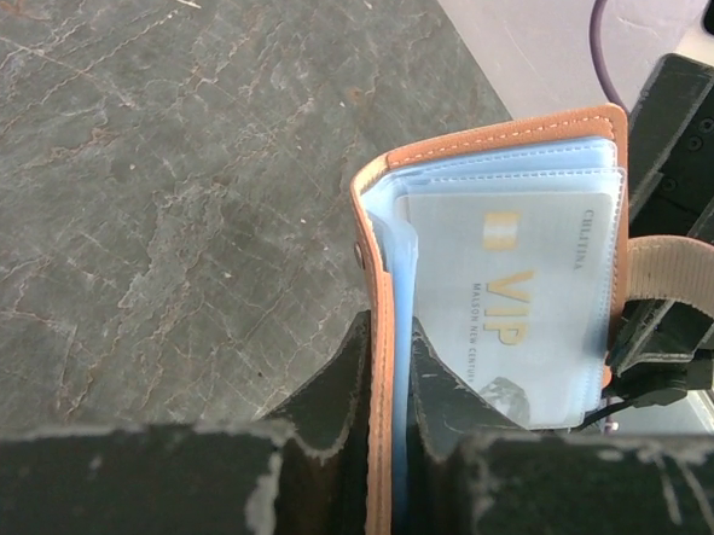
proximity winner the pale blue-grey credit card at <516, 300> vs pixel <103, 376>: The pale blue-grey credit card at <516, 300>
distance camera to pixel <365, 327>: 131 millimetres
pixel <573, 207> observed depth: 123 millimetres
